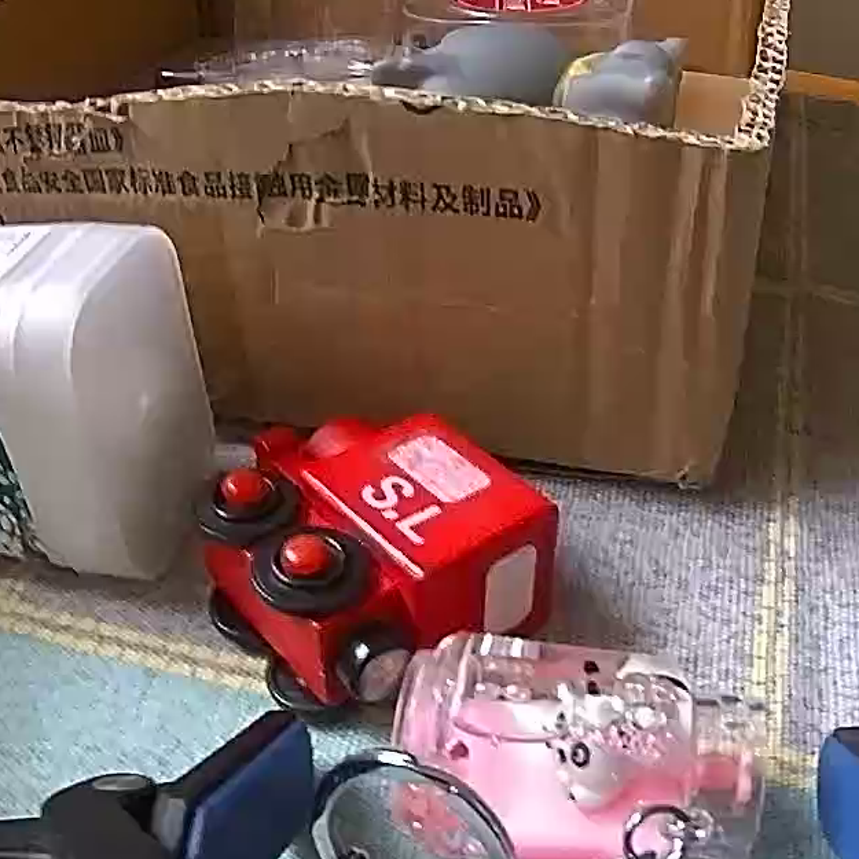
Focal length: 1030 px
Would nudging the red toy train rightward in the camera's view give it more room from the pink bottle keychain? No
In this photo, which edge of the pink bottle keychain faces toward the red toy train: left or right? Left
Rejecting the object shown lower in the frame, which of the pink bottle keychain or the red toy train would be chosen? The red toy train
